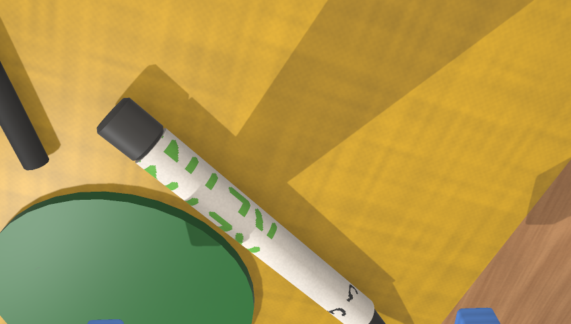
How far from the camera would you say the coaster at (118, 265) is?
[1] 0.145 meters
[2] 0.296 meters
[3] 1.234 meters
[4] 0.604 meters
1
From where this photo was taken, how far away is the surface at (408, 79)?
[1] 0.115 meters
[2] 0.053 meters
1
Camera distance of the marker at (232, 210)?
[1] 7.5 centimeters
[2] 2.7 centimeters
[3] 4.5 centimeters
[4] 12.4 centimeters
4
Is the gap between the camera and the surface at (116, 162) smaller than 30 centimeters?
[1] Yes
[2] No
1
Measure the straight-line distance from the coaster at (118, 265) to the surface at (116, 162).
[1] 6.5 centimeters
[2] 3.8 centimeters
2
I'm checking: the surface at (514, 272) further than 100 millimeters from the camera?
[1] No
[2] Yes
2
